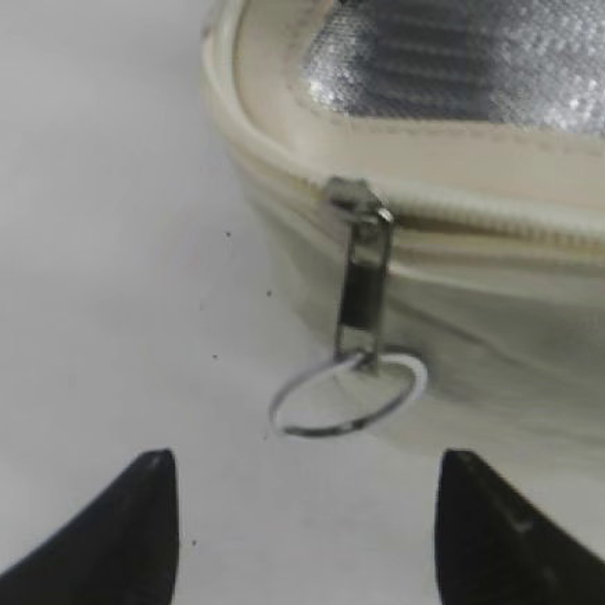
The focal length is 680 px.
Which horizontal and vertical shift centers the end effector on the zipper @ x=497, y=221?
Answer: Right: 2.5cm / up: 5.2cm
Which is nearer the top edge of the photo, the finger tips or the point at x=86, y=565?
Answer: The finger tips
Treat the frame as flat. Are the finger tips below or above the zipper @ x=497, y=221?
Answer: Below
